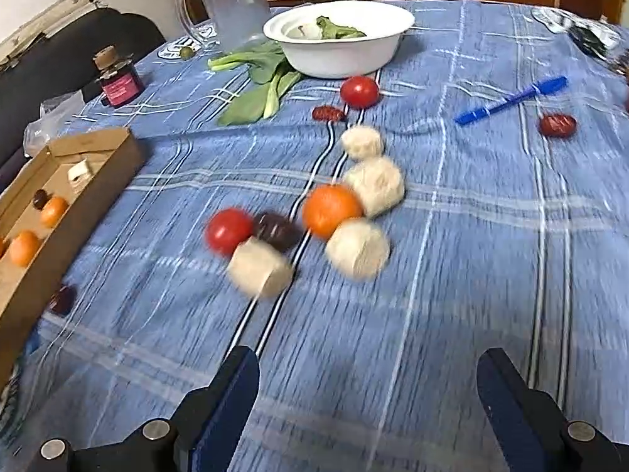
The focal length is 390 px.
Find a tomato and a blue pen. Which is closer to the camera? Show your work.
Tomato: at (228, 229), depth ≈ 21.7 cm
Blue pen: at (511, 100), depth ≈ 29.2 cm
Depths: 21.7 < 29.2
Answer: tomato
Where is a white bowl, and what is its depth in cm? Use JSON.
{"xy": [341, 59], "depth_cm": 32.4}
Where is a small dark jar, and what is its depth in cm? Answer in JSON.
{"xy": [118, 81], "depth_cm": 42.4}
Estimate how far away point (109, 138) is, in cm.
31.7
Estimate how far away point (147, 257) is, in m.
0.245
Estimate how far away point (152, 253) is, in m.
0.247
